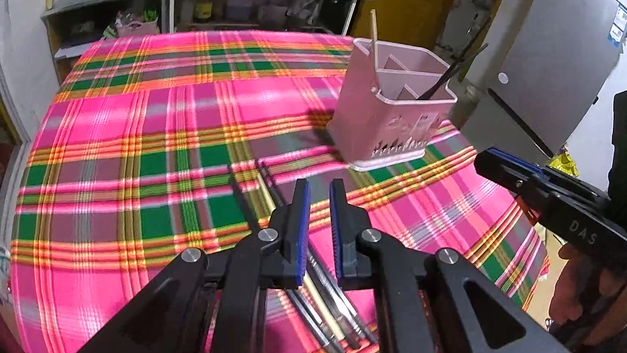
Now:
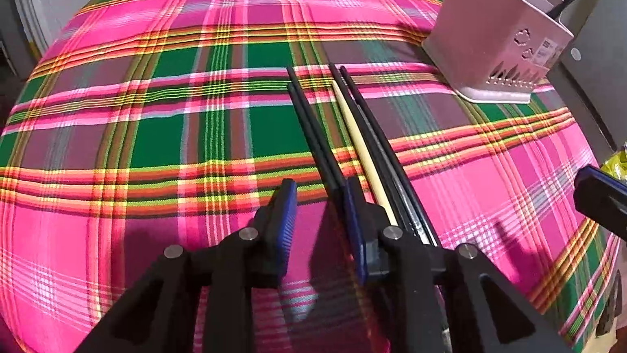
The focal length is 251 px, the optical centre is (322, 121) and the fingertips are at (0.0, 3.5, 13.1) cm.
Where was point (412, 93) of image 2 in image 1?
[313, 174]
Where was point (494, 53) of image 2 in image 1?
[372, 138]
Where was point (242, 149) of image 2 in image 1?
[208, 224]
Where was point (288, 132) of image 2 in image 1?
[233, 211]
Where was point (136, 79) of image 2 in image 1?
[129, 178]
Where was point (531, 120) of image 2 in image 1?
[422, 171]
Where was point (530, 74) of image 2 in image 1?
[415, 138]
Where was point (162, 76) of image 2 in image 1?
[146, 175]
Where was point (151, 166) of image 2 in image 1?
[155, 237]
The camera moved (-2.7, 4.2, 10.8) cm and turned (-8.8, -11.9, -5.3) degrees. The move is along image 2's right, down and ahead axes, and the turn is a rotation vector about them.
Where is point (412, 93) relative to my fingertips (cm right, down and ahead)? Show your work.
Match in image 1: (313, 174)
Lens distortion: too large to triangulate
Estimated depth ≈ 19.4 cm
Right of the camera ≈ 7.4 cm
Down from the camera ≈ -2.3 cm
Offset = (right, down, depth) - fingertips = (7.4, -2.3, 19.4) - (0.0, 3.5, 13.1) = (7.4, -5.8, 6.3) cm
Between the fingers? no
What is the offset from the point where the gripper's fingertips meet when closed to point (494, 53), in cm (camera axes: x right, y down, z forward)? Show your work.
Match in image 1: (372, 138)
Lens distortion: too large to triangulate
Estimated depth ≈ 17.1 cm
Right of the camera ≈ 14.7 cm
Down from the camera ≈ -5.8 cm
Offset = (right, down, depth) - fingertips = (14.7, -5.8, 17.1) - (0.0, 3.5, 13.1) = (14.7, -9.3, 4.0) cm
Between the fingers? no
